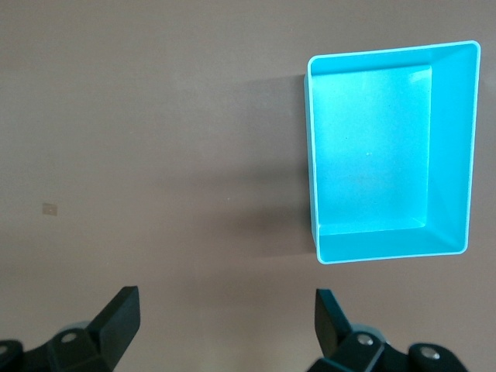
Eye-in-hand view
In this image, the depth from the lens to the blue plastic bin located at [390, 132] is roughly 539 millimeters.
